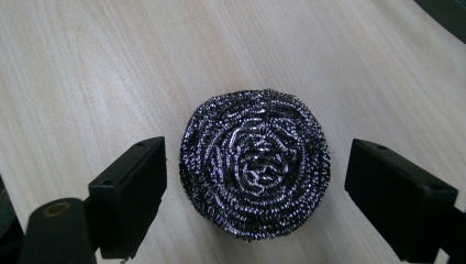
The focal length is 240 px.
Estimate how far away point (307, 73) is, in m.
0.128
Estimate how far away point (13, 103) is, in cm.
12.8
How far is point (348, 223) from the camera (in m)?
0.121
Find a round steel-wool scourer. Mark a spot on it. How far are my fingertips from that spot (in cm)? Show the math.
Where the fingertips would meet: pixel (251, 145), depth: about 11.2 cm
Round steel-wool scourer: pixel (254, 157), depth: about 8.6 cm
Forward = object depth - fingertip depth = 8.6 - 11.2 = -2.6 cm
Right of the fingertips: about -0.1 cm
Down from the fingertips: about 0.3 cm
Distance = sqrt(forward^2 + right^2 + down^2) = sqrt((-2.6)^2 + (-0.1)^2 + 0.3^2) = 2.6 cm
